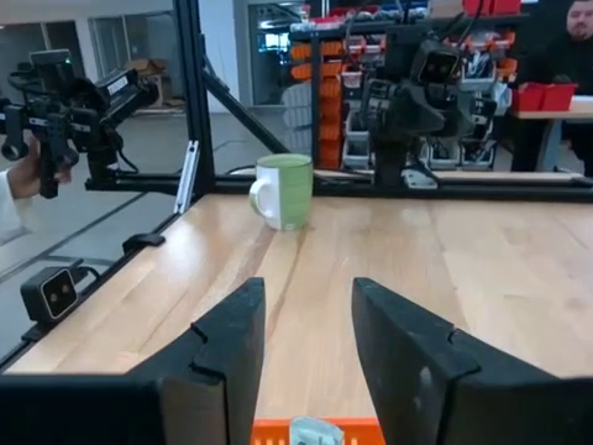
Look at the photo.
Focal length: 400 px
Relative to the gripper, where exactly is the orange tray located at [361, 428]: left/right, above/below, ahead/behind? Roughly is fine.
Right 0.04 m; down 0.13 m; forward 0.08 m.
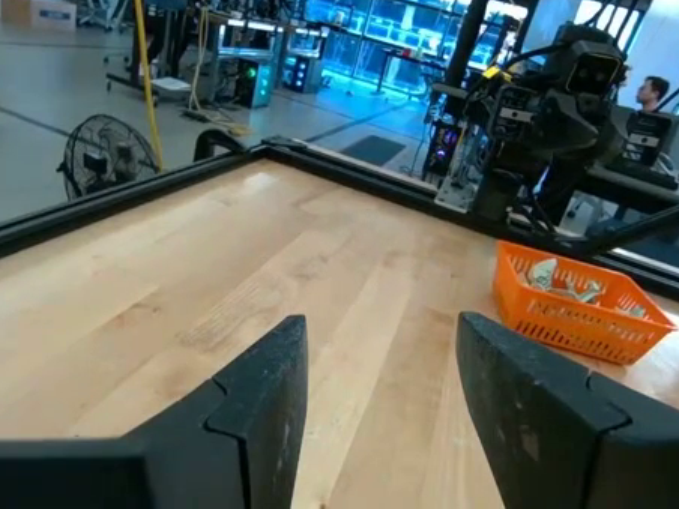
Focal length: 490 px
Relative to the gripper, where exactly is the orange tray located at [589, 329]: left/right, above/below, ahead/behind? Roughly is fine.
Right 0.22 m; down 0.17 m; forward 0.30 m.
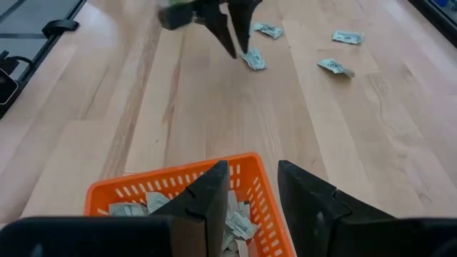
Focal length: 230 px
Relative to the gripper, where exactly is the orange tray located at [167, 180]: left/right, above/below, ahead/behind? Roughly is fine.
Left 0.07 m; down 0.06 m; forward 0.09 m.
